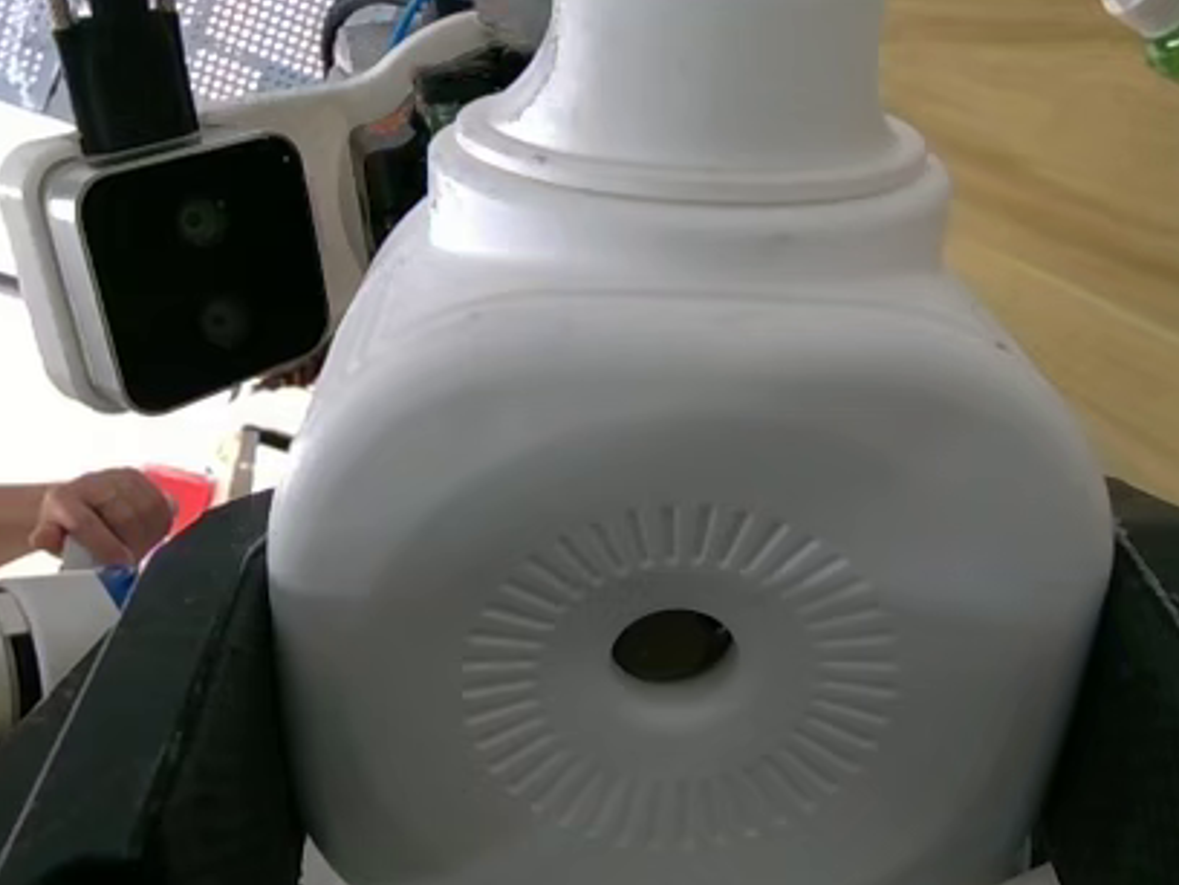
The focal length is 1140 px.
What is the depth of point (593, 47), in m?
0.071
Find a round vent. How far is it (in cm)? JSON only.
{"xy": [677, 637], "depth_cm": 7.9}
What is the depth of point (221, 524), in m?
0.084
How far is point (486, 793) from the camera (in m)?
0.080
